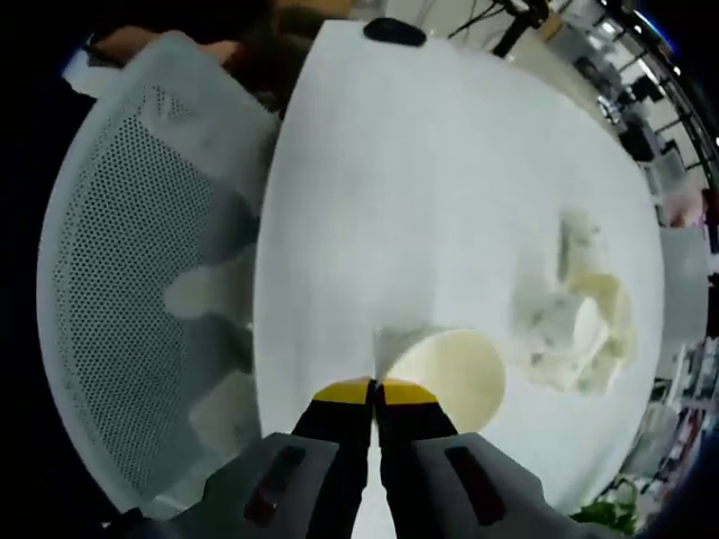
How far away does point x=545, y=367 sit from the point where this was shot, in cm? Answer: 19 centimeters.
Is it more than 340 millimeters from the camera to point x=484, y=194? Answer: No.
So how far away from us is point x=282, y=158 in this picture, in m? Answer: 0.20 meters.
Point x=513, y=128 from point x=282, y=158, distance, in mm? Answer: 304 millimeters.
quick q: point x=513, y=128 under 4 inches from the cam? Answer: No.
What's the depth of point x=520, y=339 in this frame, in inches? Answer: 8 inches.
